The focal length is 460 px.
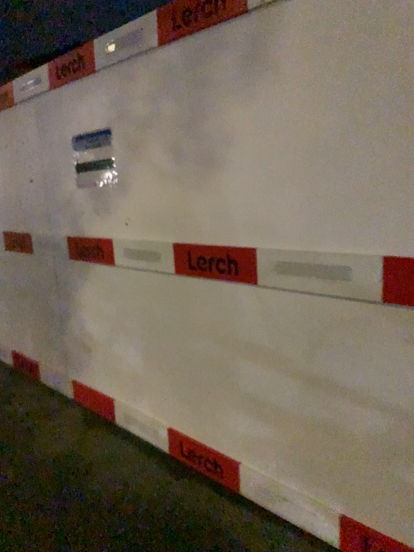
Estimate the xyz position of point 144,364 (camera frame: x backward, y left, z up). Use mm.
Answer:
(-2527, 337, -516)

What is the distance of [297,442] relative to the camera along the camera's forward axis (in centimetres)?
184

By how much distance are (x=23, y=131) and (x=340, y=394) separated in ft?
8.70

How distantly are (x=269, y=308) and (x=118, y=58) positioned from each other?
1408 mm

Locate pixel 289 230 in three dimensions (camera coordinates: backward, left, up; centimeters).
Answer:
(-170, -30, 14)

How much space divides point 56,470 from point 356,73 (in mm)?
2208

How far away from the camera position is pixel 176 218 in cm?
213

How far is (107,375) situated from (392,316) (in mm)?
1889

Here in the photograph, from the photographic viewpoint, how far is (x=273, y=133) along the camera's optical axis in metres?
1.68

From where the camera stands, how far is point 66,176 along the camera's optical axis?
2791 mm

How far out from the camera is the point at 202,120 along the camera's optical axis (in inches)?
75.7

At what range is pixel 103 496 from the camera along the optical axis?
211 cm

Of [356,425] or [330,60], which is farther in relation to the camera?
[356,425]

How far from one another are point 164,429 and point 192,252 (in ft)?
3.36

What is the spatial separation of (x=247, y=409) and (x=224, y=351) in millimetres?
269

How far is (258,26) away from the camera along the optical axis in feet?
5.42

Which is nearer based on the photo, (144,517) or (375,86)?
(375,86)

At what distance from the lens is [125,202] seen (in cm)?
240

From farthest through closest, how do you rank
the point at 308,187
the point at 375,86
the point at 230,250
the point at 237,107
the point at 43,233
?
the point at 43,233 → the point at 230,250 → the point at 237,107 → the point at 308,187 → the point at 375,86

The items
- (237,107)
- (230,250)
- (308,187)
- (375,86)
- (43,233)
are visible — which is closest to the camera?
(375,86)

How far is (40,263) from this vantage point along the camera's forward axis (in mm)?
3273

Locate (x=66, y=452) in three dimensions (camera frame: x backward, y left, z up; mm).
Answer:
(-2480, 747, -981)
